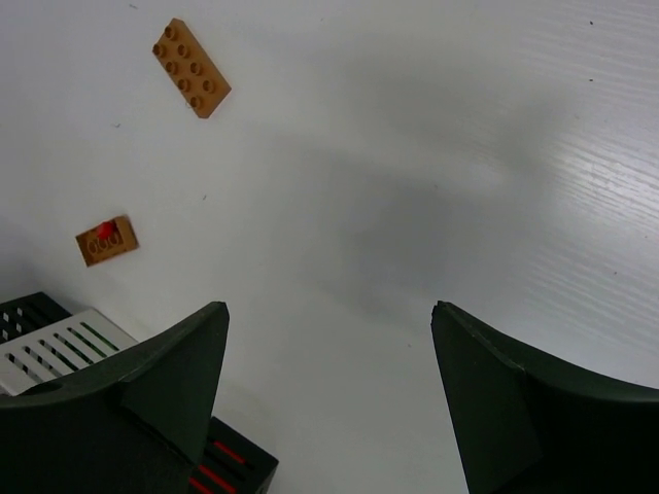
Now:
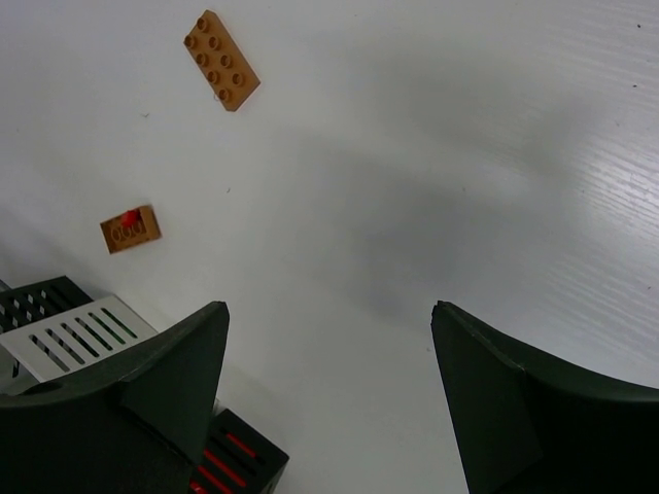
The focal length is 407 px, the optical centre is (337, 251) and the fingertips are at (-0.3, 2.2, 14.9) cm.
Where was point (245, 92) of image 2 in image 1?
[216, 99]
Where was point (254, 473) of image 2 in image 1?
[244, 479]
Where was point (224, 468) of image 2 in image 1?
[213, 476]
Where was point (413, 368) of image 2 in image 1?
[399, 367]
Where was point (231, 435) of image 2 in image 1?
[218, 443]
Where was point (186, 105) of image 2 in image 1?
[158, 113]
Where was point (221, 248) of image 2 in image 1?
[201, 256]
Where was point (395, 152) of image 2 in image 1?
[372, 152]
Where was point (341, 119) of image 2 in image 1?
[314, 122]
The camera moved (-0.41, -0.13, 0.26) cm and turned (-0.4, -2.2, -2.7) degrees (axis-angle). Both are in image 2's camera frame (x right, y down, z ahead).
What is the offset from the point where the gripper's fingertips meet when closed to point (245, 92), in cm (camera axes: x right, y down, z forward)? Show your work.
Same point in image 1: (216, 99)
Lens distortion: small
Without the rotation = (216, 99) rotated by (0.4, 2.2, 2.7) degrees = (240, 92)
Shift in x = 240 - 245 = -5 px, too small to triangulate
Depth ≈ 28.5 cm
Right of the camera ≈ -6.5 cm
Down from the camera ≈ -11.3 cm
From the fingertips = (right, down, depth) - fingertips = (-6.5, -11.3, 28.5) - (-0.3, 2.2, 14.9) = (-6.2, -13.5, 13.6) cm
Between the fingers? no
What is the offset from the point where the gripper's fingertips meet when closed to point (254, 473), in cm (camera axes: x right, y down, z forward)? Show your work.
Same point in image 1: (244, 479)
Lens distortion: small
Without the rotation = (244, 479) rotated by (0.4, 2.2, 2.7) degrees = (250, 469)
Shift in x = 250 - 254 = -4 px, too small to triangulate
Depth ≈ 32.7 cm
Right of the camera ≈ -6.7 cm
Down from the camera ≈ 18.1 cm
From the fingertips = (right, down, depth) - fingertips = (-6.7, 18.1, 32.7) - (-0.3, 2.2, 14.9) = (-6.4, 15.9, 17.8) cm
Between the fingers? no
